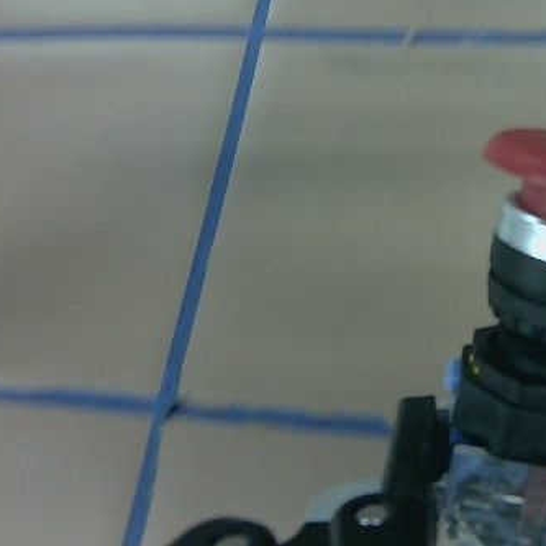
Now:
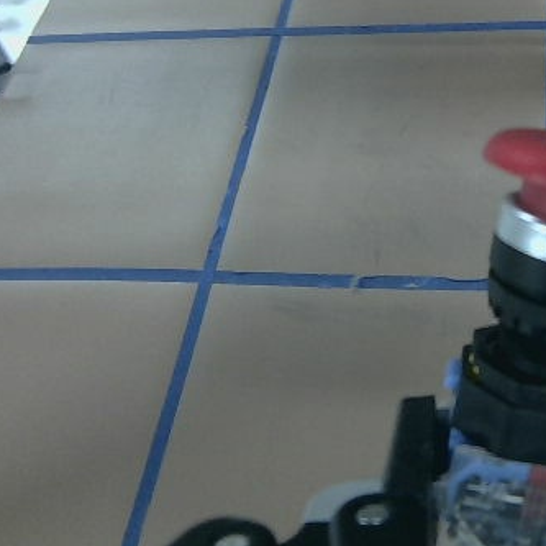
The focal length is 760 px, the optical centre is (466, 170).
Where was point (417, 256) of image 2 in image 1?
[472, 12]
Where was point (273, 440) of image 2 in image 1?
[336, 180]
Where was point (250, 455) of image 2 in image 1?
[314, 193]
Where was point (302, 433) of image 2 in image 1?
[365, 174]
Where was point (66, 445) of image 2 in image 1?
[129, 187]
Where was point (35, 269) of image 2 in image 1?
[79, 29]
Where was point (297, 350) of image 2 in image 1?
[355, 99]
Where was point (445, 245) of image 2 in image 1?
[501, 0]
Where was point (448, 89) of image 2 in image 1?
out of view
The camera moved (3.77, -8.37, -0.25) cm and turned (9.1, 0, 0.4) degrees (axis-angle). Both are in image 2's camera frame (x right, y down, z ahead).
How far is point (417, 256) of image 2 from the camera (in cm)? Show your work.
In image 1: (472, 12)
Lens distortion: small
With the camera's turn undone = (472, 12) rotated by (-9.1, 0, -0.4) degrees = (471, 135)
Parallax in y = 135 - 256 = -121 px
Pixels from centre = 135 - 170 = -35 px
Depth = (focal length * move down - pixels from centre * move ahead) / parallax = (760 * (-8.37) - (-35) * (-0.25)) / (-121) = (-6361.2 - 8.75) / (-121) = -6369.95 / (-121) = 52.6 cm
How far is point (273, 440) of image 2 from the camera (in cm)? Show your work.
In image 1: (336, 180)
Lens distortion: small
With the camera's turn undone = (336, 180) rotated by (-9.1, 0, -0.4) degrees = (335, 303)
Parallax in y = 303 - 440 = -137 px
Pixels from centre = 303 - 170 = 133 px
Depth = (focal length * move down - pixels from centre * move ahead) / parallax = (760 * (-8.37) - 133 * (-0.25)) / (-137) = (-6361.2 - (-33.25)) / (-137) = -6327.95 / (-137) = 46.2 cm
